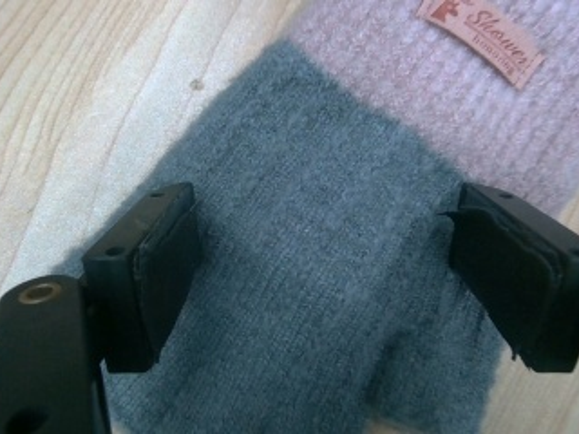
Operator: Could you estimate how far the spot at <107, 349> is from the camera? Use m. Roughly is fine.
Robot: 0.07 m.
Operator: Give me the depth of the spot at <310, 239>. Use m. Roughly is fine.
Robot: 0.10 m.
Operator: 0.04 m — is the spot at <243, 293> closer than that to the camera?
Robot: No.
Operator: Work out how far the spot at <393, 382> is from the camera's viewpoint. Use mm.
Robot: 94 mm.
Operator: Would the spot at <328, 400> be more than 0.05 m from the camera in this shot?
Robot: Yes.
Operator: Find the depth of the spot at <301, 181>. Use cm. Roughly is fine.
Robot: 10 cm.
